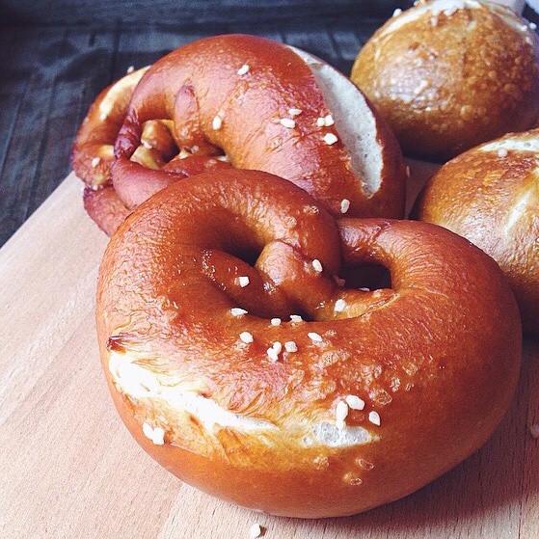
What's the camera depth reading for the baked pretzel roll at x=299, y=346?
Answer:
About 265mm from the camera.
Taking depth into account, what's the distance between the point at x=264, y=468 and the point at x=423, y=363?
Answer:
The distance is about 48mm.
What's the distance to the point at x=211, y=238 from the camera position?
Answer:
The depth is 290mm.
